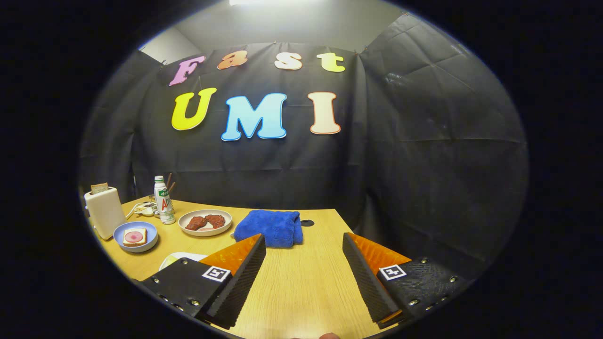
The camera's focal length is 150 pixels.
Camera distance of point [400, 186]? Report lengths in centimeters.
48.4 centimeters from the camera.
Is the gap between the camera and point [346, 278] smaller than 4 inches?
no
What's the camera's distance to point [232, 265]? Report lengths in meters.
Depth: 0.062 meters.
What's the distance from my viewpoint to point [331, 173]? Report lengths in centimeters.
Looks like 68.1 centimeters.
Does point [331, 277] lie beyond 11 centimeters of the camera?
yes
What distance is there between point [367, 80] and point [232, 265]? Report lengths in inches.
roughly 35.7 inches
